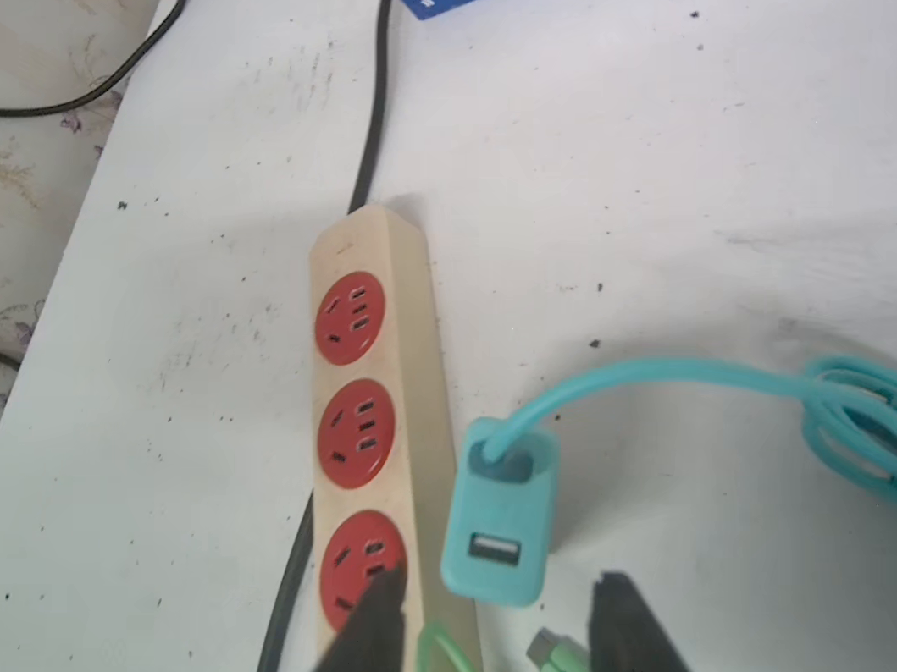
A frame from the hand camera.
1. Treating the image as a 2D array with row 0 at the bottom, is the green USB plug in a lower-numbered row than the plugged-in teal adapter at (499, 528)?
Yes.
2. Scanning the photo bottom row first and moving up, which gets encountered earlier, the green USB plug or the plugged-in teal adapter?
The green USB plug.
